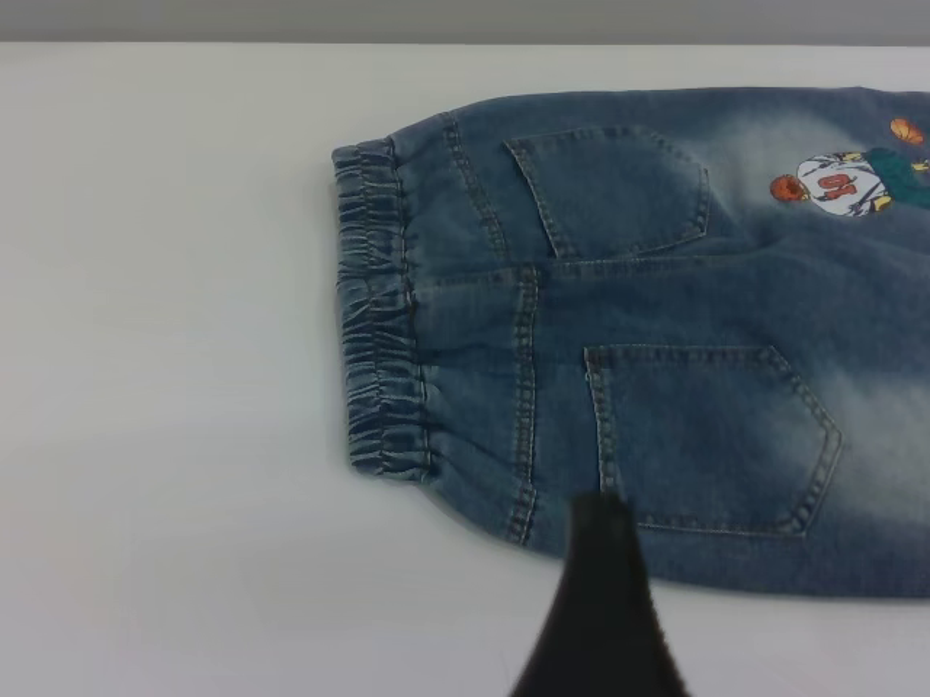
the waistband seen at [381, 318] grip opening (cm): 4.1
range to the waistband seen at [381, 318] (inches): 20.5
